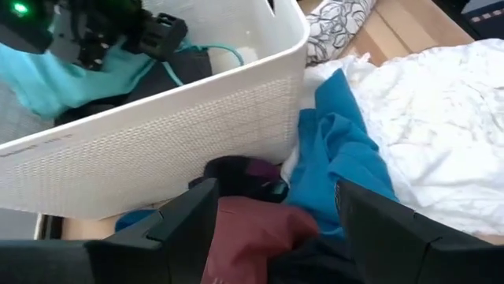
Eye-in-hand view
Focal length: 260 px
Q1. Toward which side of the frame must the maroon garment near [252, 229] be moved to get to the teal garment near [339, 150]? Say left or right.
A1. right

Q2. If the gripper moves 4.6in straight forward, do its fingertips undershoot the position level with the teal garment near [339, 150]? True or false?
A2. true

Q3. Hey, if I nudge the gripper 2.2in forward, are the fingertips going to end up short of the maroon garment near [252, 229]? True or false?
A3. true

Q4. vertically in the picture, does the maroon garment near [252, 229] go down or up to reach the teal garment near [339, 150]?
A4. up

